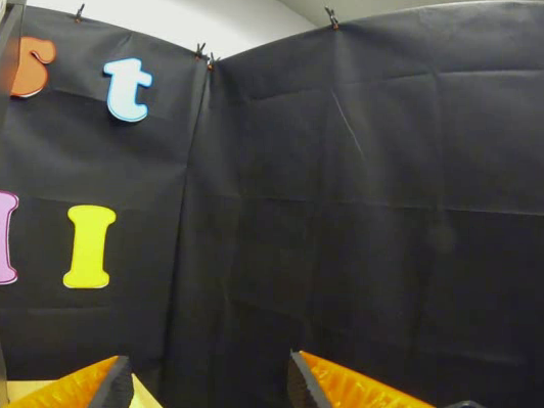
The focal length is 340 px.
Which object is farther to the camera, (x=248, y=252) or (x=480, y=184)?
(x=248, y=252)

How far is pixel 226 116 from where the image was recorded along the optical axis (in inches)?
43.25

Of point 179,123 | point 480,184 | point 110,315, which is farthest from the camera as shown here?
point 179,123

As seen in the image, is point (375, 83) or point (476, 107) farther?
point (375, 83)

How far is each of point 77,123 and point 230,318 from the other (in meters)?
0.841

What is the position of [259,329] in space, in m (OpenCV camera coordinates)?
(-0.025, 0.416, 0.897)

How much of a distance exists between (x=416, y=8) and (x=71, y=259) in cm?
132.7

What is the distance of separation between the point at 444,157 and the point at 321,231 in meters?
0.371

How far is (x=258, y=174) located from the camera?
98.2cm

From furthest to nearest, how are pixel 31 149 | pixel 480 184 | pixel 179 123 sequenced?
pixel 179 123
pixel 31 149
pixel 480 184

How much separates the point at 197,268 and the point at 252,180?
0.384m

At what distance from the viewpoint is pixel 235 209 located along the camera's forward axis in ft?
3.317

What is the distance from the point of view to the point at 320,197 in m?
0.852

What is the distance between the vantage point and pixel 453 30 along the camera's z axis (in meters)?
0.661

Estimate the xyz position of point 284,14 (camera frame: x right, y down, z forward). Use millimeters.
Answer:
(154, -1455, 1904)

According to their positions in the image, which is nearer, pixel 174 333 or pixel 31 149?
pixel 31 149

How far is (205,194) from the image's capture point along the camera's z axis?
3.570 feet

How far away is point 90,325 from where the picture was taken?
0.861 meters

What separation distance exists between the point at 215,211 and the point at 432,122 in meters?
0.718

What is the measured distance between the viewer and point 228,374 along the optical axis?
36.57 inches

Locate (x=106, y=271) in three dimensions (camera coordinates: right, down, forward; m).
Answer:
(-0.510, 0.242, 0.912)

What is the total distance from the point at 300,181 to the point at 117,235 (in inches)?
23.24

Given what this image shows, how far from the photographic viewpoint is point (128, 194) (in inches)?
38.11
